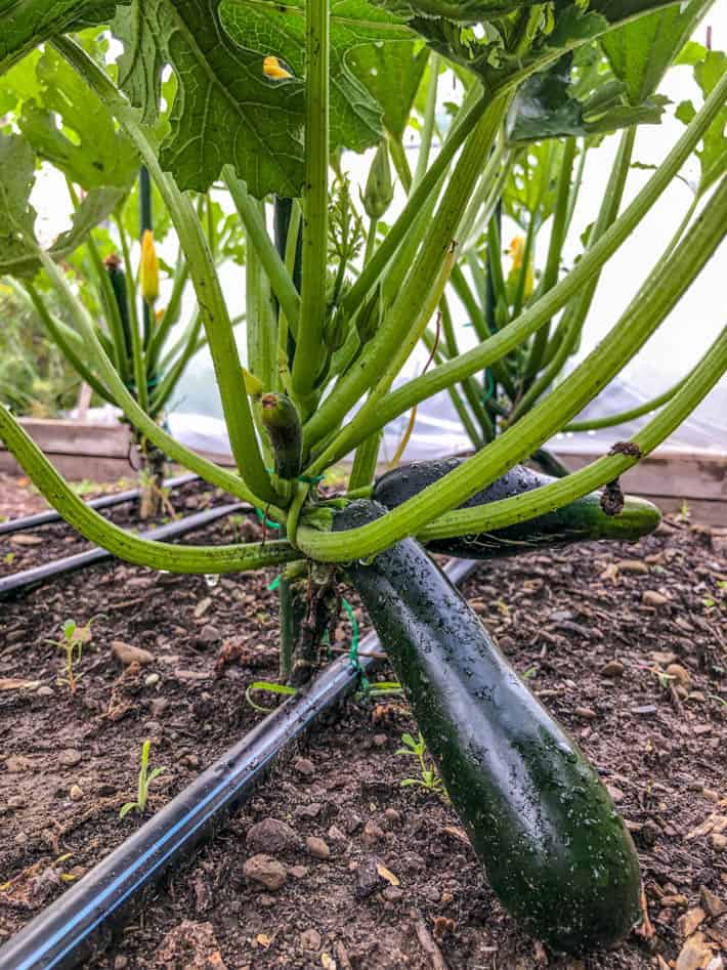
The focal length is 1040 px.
Tell me the width of the dark green zucchini @ (500, 756) in the real world.
0.062 m
will need to grip the small zucchini @ (524, 532), how wide is it
0.054 m
